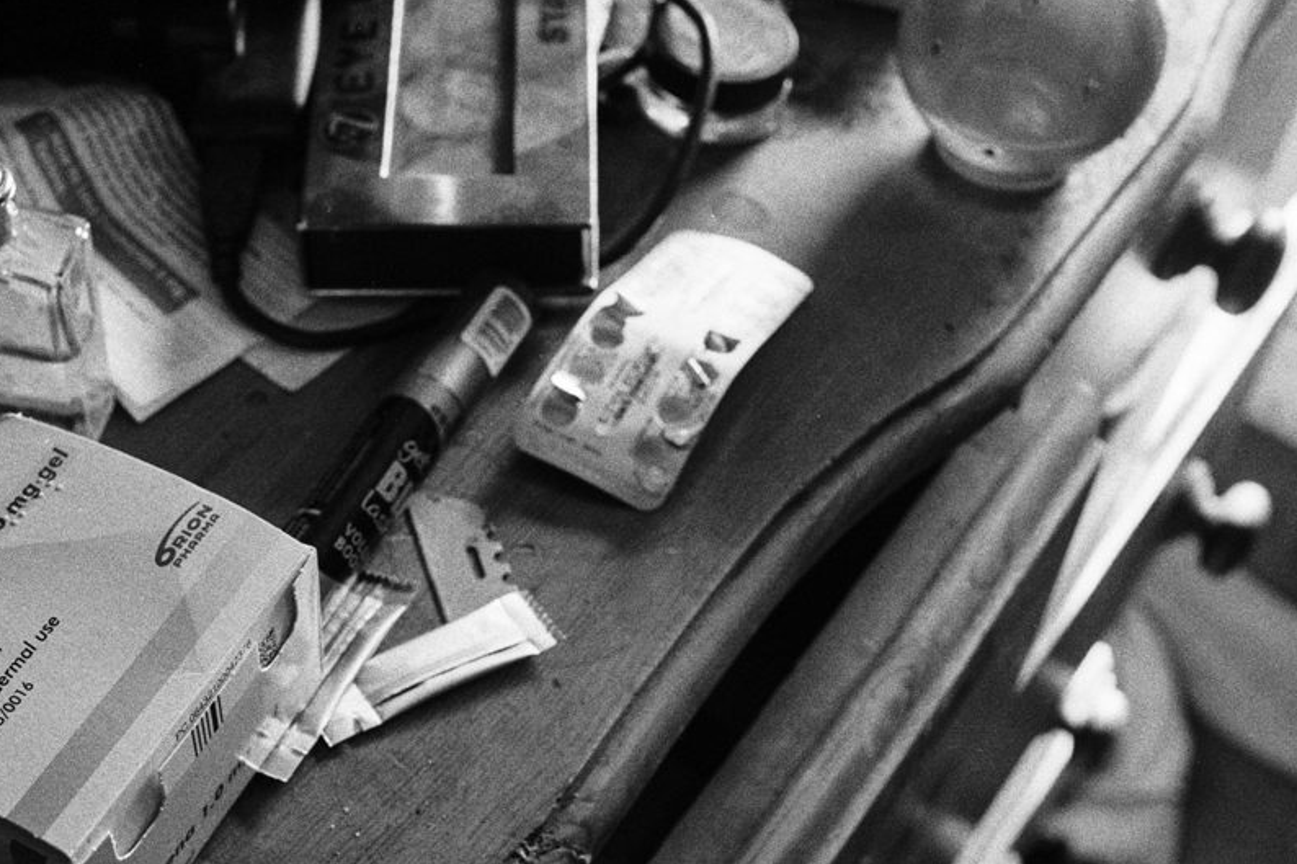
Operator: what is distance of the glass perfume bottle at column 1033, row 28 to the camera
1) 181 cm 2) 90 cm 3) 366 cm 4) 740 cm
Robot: 2
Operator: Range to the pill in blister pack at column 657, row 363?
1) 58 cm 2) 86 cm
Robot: 2
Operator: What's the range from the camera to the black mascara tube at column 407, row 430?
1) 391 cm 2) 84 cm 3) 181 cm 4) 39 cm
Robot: 2
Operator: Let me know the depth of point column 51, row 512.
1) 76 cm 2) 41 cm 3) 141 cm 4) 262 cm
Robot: 1
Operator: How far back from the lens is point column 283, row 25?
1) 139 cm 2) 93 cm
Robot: 2
